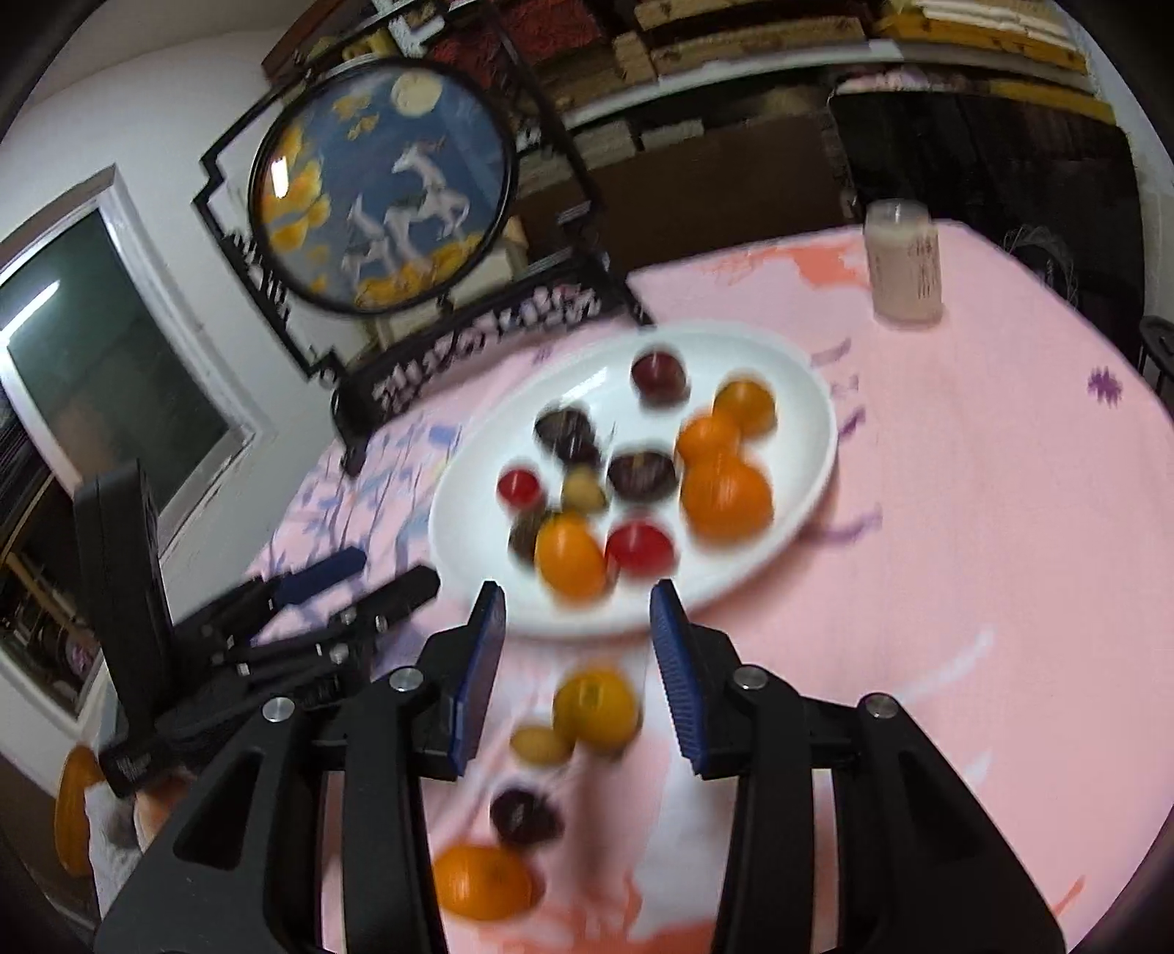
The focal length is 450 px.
What's the actual width across the orange fruit at (727, 505) (m)?
Answer:
About 0.042 meters
which one is more distant the white plate or the orange fruit at (727, 505)
Answer:
The white plate
